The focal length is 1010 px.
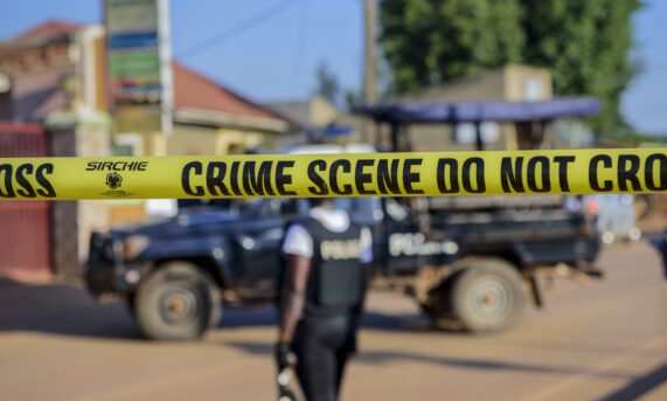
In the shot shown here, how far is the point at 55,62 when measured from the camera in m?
22.4

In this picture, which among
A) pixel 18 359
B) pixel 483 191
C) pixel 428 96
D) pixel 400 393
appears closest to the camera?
pixel 483 191

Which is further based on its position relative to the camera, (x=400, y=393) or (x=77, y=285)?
(x=77, y=285)

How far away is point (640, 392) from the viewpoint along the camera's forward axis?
8377 mm

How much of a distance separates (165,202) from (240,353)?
914cm

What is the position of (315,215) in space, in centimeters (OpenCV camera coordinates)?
(-9, 8, 535)

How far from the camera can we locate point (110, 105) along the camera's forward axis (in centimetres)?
2048

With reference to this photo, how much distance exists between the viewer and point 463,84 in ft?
136

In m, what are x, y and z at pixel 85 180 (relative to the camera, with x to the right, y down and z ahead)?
(-0.66, -0.05, 2.70)

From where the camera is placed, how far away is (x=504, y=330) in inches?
461

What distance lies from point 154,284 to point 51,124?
7.46 meters

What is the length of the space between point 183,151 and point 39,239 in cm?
798

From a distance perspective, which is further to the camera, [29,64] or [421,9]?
[421,9]

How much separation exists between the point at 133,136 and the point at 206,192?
20623mm

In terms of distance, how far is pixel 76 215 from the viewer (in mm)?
17589

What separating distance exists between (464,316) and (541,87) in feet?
104

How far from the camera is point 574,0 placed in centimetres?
4339

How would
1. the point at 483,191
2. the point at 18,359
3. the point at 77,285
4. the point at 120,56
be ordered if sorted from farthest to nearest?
the point at 120,56, the point at 77,285, the point at 18,359, the point at 483,191

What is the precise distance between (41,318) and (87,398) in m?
5.56

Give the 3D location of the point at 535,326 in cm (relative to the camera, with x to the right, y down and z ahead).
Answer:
(246, 154, 1227)

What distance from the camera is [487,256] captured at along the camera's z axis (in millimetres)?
11929

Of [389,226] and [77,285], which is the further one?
[77,285]

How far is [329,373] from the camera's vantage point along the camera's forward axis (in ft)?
17.0
